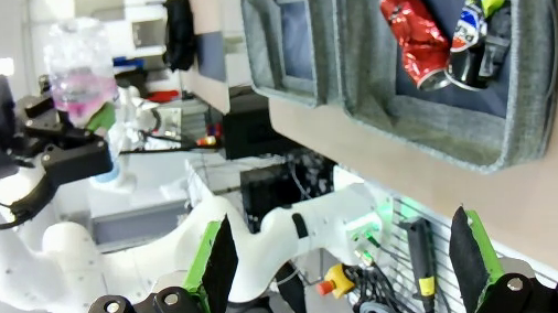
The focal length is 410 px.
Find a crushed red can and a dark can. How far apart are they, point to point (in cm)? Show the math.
Crushed red can: at (425, 45), depth: about 45.4 cm
Dark can: at (483, 29), depth: about 36.1 cm
Difference in the image plane: about 3.4 cm
Depth difference = 45.4 - 36.1 = 9.3 cm
Straight-line distance = sqrt(difference in the image plane^2 + depth difference^2) = sqrt(3.4^2 + 9.3^2) = 9.9 cm
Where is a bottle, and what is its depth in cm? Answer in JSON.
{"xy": [76, 51], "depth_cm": 28.5}
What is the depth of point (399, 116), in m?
0.551
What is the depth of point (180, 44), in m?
2.152
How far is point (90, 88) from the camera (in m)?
0.297
